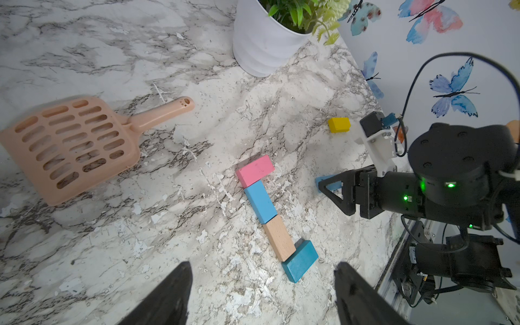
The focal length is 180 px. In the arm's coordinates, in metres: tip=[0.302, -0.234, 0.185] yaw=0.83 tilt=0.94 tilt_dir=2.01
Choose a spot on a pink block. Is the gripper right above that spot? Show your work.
Pink block: at (250, 174)
Going straight down, the gripper lands at: (201, 252)
Error right in the picture ≈ 0.058 m
Error up in the picture ≈ 0.104 m
Picture right, in the arm's axes = (cos(yaw), sin(yaw)) = (cos(0.83), sin(0.83)) = (0.675, 0.738)
Picture up, in the arm's axes = (-sin(yaw), cos(yaw)) = (-0.738, 0.675)
Move = error right * picture right + error up * picture up = 0.058 * (0.675, 0.738) + 0.104 * (-0.738, 0.675) = (-0.038, 0.113) m
Goal = tip + move = (0.302, -0.234) + (-0.038, 0.113) = (0.264, -0.121) m
Distance to move = sqrt((-0.038)^2 + 0.113^2) = 0.119 m
Lined up (within 0.02 m)? 0.119 >= 0.02, so no
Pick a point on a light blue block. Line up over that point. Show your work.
Light blue block: at (264, 209)
Going straight down, the gripper lands at: (201, 252)
Error right in the picture ≈ 0.084 m
Error up in the picture ≈ 0.055 m
Picture right, in the arm's axes = (cos(yaw), sin(yaw)) = (cos(0.83), sin(0.83)) = (0.675, 0.738)
Picture up, in the arm's axes = (-sin(yaw), cos(yaw)) = (-0.738, 0.675)
Move = error right * picture right + error up * picture up = 0.084 * (0.675, 0.738) + 0.055 * (-0.738, 0.675) = (0.016, 0.099) m
Goal = tip + move = (0.302, -0.234) + (0.016, 0.099) = (0.318, -0.135) m
Distance to move = sqrt(0.016^2 + 0.099^2) = 0.100 m
Lined up already (within 0.02 m)? 0.100 >= 0.02, so no
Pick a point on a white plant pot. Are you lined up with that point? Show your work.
White plant pot: at (266, 43)
Going straight down, the gripper lands at: (201, 252)
Error right in the picture ≈ 0.049 m
Error up in the picture ≈ 0.282 m
Picture right, in the arm's axes = (cos(yaw), sin(yaw)) = (cos(0.83), sin(0.83)) = (0.675, 0.738)
Picture up, in the arm's axes = (-sin(yaw), cos(yaw)) = (-0.738, 0.675)
Move = error right * picture right + error up * picture up = 0.049 * (0.675, 0.738) + 0.282 * (-0.738, 0.675) = (-0.175, 0.227) m
Goal = tip + move = (0.302, -0.234) + (-0.175, 0.227) = (0.127, -0.007) m
Distance to move = sqrt((-0.175)^2 + 0.227^2) = 0.287 m
Lined up (within 0.02 m)? 0.287 >= 0.02, so no
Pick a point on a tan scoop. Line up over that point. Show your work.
Tan scoop: at (74, 143)
Going straight down, the gripper lands at: (201, 252)
Error right in the picture ≈ -0.146 m
Error up in the picture ≈ 0.103 m
Picture right, in the arm's axes = (cos(yaw), sin(yaw)) = (cos(0.83), sin(0.83)) = (0.675, 0.738)
Picture up, in the arm's axes = (-sin(yaw), cos(yaw)) = (-0.738, 0.675)
Move = error right * picture right + error up * picture up = -0.146 * (0.675, 0.738) + 0.103 * (-0.738, 0.675) = (-0.175, -0.038) m
Goal = tip + move = (0.302, -0.234) + (-0.175, -0.038) = (0.127, -0.272) m
Distance to move = sqrt((-0.175)^2 + (-0.038)^2) = 0.179 m
Lined up already (within 0.02 m)? 0.179 >= 0.02, so no
